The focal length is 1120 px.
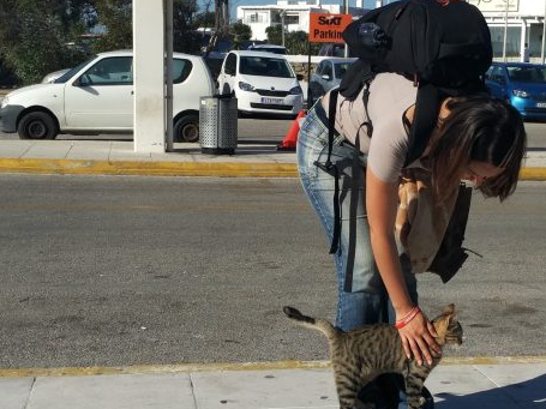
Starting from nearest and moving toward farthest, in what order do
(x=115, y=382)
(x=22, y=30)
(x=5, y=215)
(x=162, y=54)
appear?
(x=115, y=382)
(x=5, y=215)
(x=162, y=54)
(x=22, y=30)

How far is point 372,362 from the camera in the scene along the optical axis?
14.2ft

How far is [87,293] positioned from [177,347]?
1.64 m

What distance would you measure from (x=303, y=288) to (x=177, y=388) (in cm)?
298

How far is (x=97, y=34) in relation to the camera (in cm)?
3860

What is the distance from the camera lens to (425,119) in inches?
146

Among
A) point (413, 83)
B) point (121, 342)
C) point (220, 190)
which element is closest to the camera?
point (413, 83)

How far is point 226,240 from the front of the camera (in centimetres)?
1033

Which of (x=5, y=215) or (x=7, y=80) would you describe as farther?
(x=7, y=80)

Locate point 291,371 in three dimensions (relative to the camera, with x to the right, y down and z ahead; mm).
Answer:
(93, 859, 5740)

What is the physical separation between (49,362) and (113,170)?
377 inches

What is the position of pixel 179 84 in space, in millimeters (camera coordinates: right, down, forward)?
(-1550, -1997, 18791)

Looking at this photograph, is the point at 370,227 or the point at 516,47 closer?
the point at 370,227

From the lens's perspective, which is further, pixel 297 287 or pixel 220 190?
pixel 220 190

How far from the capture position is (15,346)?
6563 mm

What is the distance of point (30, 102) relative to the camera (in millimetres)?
18916

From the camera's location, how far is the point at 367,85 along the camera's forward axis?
4.02m

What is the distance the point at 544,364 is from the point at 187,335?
2.19m

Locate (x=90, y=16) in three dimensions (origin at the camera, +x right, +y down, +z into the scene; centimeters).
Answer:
(-695, -720, 4343)

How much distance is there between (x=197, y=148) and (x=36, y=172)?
3614mm

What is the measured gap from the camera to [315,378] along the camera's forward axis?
558 cm

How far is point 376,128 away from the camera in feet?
12.4

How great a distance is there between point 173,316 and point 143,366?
1.47m
